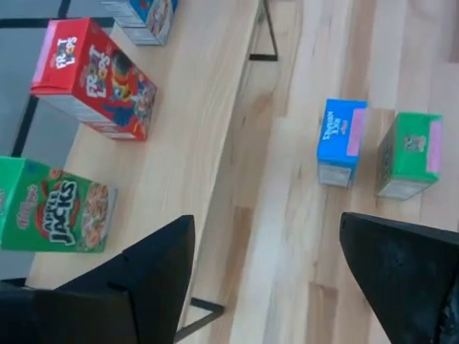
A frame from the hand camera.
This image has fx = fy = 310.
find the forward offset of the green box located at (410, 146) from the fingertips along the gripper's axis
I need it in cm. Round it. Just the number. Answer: 21
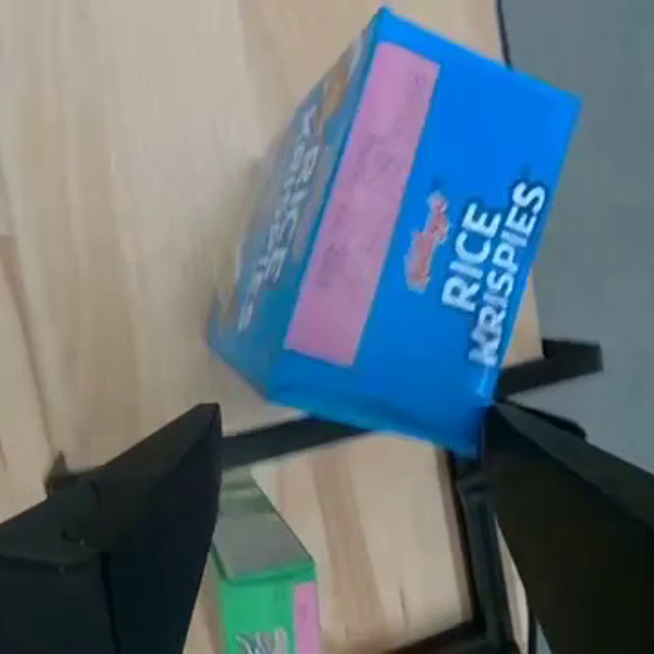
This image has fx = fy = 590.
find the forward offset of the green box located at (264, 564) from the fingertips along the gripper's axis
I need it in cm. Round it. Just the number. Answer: 11
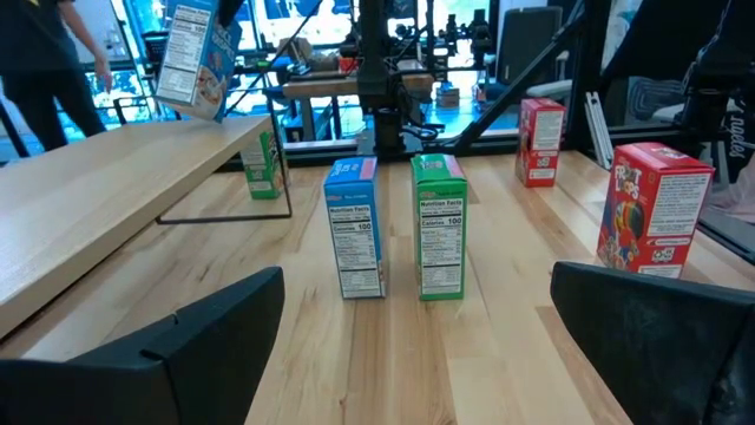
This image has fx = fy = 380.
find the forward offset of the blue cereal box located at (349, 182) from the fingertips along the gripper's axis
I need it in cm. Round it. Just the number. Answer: 23
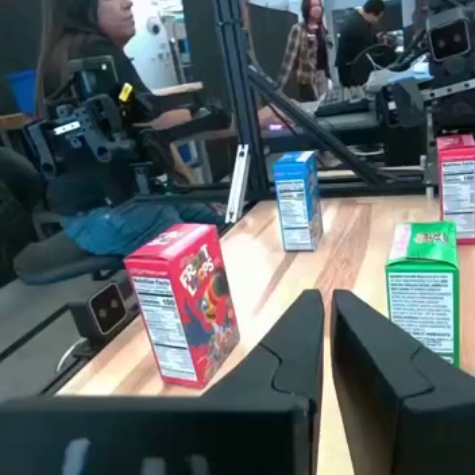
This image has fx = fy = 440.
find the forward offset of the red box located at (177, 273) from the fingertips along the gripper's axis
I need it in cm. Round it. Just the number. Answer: 20
